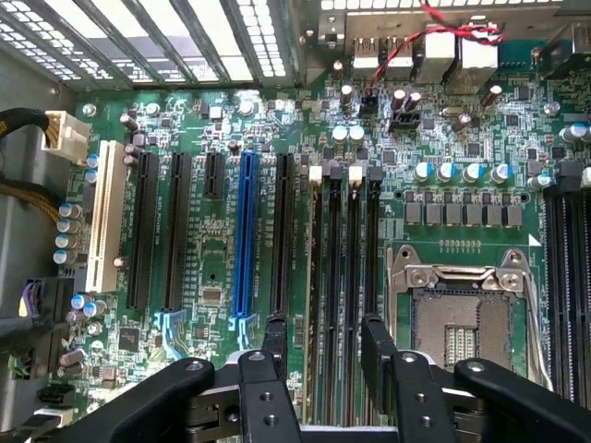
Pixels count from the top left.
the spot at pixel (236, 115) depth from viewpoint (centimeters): 22
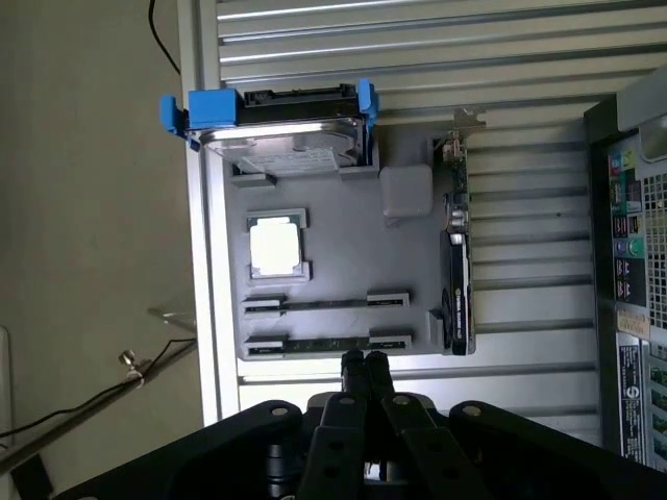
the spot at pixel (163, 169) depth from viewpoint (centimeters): 124
